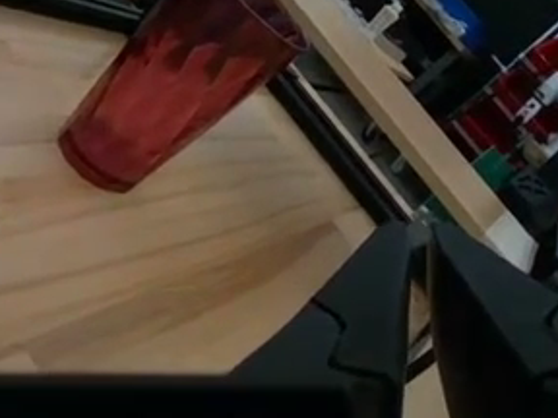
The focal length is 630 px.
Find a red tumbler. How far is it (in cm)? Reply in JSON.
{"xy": [214, 43], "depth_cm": 37.0}
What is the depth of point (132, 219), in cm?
41.6
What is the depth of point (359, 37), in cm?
69.7
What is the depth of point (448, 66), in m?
4.455
